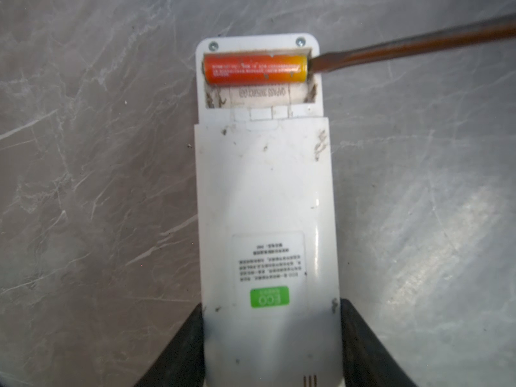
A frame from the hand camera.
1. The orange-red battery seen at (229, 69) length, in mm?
Approximately 43 mm.
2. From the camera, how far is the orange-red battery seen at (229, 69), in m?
It's roughly 0.089 m from the lens.
